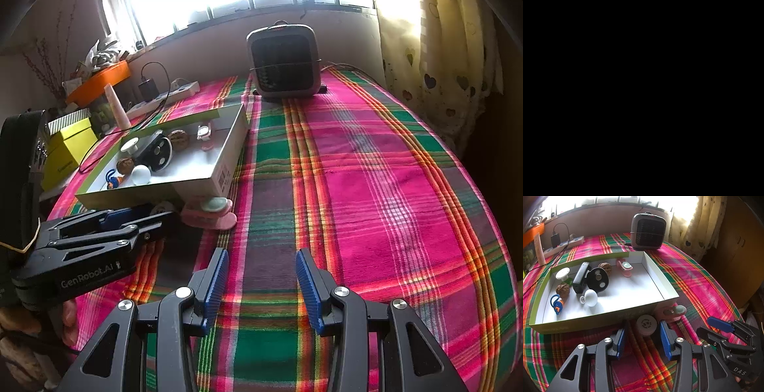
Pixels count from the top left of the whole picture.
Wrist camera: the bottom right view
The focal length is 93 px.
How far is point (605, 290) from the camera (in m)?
0.16
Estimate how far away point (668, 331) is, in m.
0.09
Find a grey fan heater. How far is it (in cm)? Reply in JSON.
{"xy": [648, 235], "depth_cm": 25.4}
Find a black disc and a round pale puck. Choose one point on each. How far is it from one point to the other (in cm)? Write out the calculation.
Black disc: pixel (597, 281), depth ≈ 14.4 cm
Round pale puck: pixel (646, 325), depth ≈ 11.3 cm
Offset across the image ≈ 10.4 cm
Depth offset = 14.4 − 11.3 = 3.1 cm
Distance = √(offset across the image² + depth offset²) = √(10.4² + 3.1²) = 10.9 cm
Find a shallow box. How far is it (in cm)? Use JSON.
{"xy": [598, 318], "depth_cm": 9.4}
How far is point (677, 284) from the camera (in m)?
0.20
